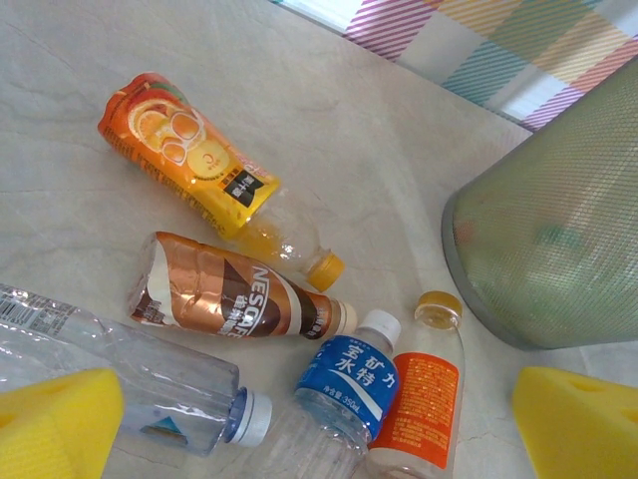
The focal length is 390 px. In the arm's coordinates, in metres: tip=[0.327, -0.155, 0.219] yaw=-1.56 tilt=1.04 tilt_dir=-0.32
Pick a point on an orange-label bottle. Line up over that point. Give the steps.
Orange-label bottle: at (420, 421)
Going straight down, the gripper lands at: (179, 425)
Gap right in the picture ~ 0.157 m
Gap up in the picture ~ 0.003 m
Picture right, in the arm's axes = (cos(yaw), sin(yaw)) = (cos(-1.56), sin(-1.56)) = (0.011, -1.000)
Picture up, in the arm's axes = (-sin(yaw), cos(yaw)) = (1.000, 0.011)
Move = gap right * picture right + gap up * picture up = 0.157 * (0.011, -1.000) + 0.003 * (1.000, 0.011) = (0.005, -0.157) m
Target = tip + move = (0.327, -0.155) + (0.005, -0.157) = (0.332, -0.312) m
Length of the move = sqrt(0.005**2 + (-0.157)**2) = 0.157 m
Lined up before the move (within 0.02 m)? 0.157 >= 0.02, so no
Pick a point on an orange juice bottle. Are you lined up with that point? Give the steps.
Orange juice bottle: at (150, 122)
Going straight down, the gripper lands at: (179, 425)
Gap right in the picture ~ -0.052 m
Gap up in the picture ~ 0.183 m
Picture right, in the arm's axes = (cos(yaw), sin(yaw)) = (cos(-1.56), sin(-1.56)) = (0.011, -1.000)
Picture up, in the arm's axes = (-sin(yaw), cos(yaw)) = (1.000, 0.011)
Move = gap right * picture right + gap up * picture up = -0.052 * (0.011, -1.000) + 0.183 * (1.000, 0.011) = (0.182, 0.054) m
Target = tip + move = (0.327, -0.155) + (0.182, 0.054) = (0.509, -0.101) m
Length of the move = sqrt(0.182**2 + 0.054**2) = 0.190 m
Lined up (within 0.02 m)? 0.190 >= 0.02, so no
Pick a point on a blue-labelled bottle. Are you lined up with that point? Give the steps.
Blue-labelled bottle: at (353, 386)
Going straight down, the gripper lands at: (179, 425)
Gap right in the picture ~ 0.100 m
Gap up in the picture ~ 0.023 m
Picture right, in the arm's axes = (cos(yaw), sin(yaw)) = (cos(-1.56), sin(-1.56)) = (0.011, -1.000)
Picture up, in the arm's axes = (-sin(yaw), cos(yaw)) = (1.000, 0.011)
Move = gap right * picture right + gap up * picture up = 0.100 * (0.011, -1.000) + 0.023 * (1.000, 0.011) = (0.024, -0.100) m
Target = tip + move = (0.327, -0.155) + (0.024, -0.100) = (0.351, -0.255) m
Length of the move = sqrt(0.024**2 + (-0.100)**2) = 0.103 m
Lined up (within 0.02 m)? 0.103 >= 0.02, so no
